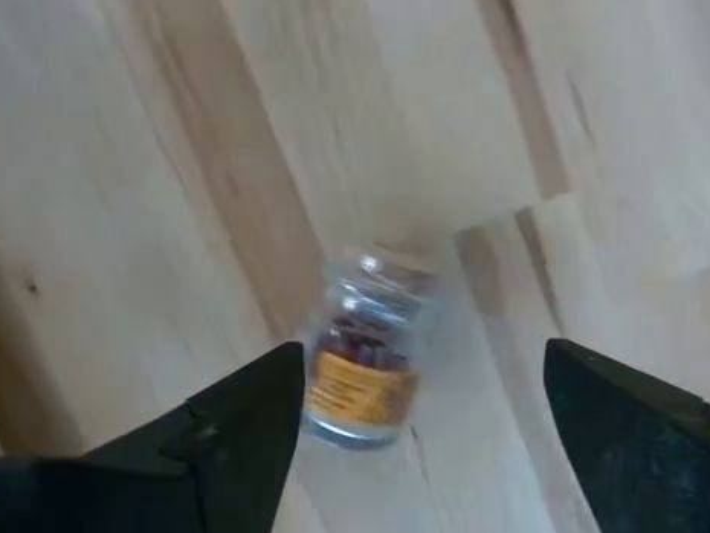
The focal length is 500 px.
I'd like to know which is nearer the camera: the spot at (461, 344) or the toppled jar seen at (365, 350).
The nearer one is the toppled jar seen at (365, 350).

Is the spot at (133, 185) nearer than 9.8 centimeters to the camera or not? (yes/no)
No

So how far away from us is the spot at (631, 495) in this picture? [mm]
Depth: 73 millimeters.

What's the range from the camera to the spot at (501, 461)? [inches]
Looks like 7.4 inches.

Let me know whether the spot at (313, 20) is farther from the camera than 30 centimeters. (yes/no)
No

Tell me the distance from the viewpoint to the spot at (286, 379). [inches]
Roughly 3.5 inches.

